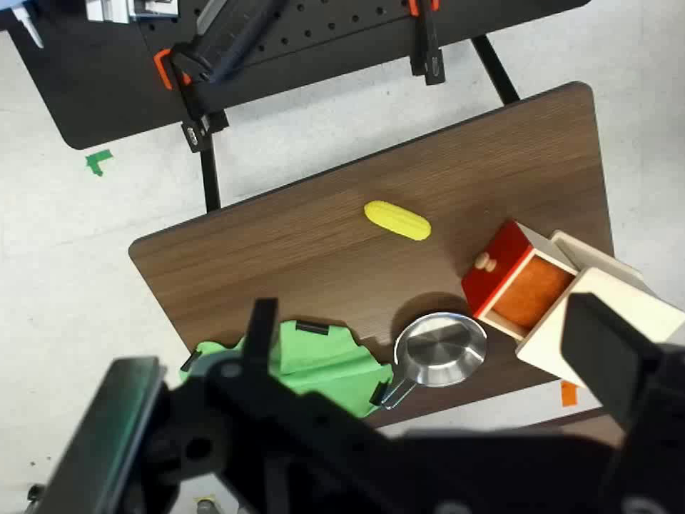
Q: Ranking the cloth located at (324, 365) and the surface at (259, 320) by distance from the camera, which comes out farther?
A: cloth located at (324, 365)
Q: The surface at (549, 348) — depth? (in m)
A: 0.645
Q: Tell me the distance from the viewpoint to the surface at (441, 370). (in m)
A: 0.779
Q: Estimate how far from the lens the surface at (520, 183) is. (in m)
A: 0.661
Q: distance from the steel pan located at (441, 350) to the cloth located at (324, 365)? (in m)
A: 0.179
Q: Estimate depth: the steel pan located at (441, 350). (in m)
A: 0.772
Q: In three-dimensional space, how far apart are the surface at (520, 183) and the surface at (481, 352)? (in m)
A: 0.251
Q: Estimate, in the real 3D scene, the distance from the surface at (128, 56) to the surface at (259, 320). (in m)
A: 0.539
